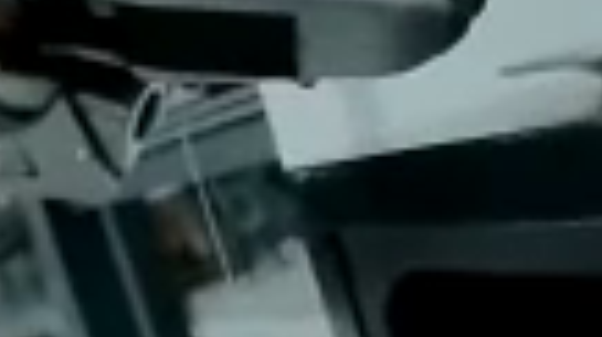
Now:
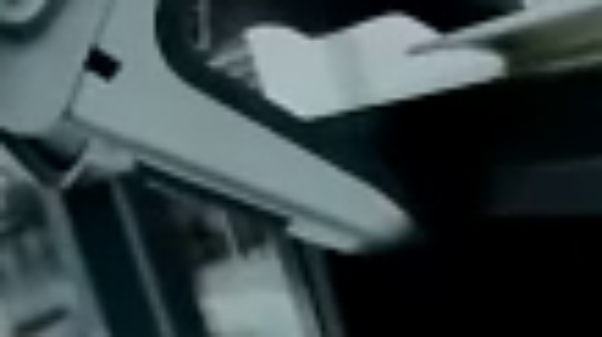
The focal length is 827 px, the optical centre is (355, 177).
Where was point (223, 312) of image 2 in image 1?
out of view
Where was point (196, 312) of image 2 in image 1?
out of view
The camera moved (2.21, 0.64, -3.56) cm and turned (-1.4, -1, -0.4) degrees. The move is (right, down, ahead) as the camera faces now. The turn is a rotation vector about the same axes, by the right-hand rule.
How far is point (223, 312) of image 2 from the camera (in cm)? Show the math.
Same point in image 1: out of view, so can't triangulate
Estimated depth ≈ 160.9 cm
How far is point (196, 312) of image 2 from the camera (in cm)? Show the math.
Same point in image 1: out of view, so can't triangulate
Estimated depth ≈ 164.4 cm
